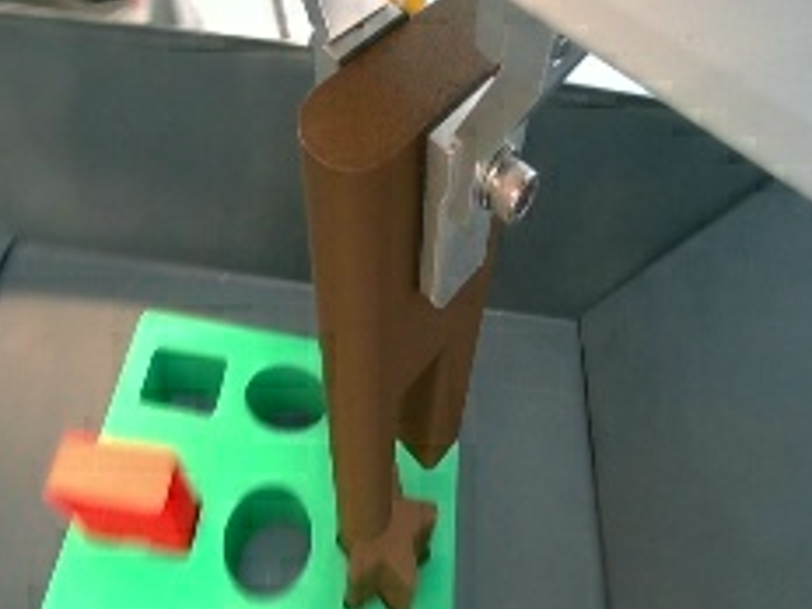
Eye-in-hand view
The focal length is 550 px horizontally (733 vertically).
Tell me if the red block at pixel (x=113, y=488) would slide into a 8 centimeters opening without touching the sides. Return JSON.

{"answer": true}

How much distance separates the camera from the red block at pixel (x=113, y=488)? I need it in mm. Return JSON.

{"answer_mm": 281}

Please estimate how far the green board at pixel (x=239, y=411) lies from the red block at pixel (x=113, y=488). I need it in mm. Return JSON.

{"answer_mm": 94}

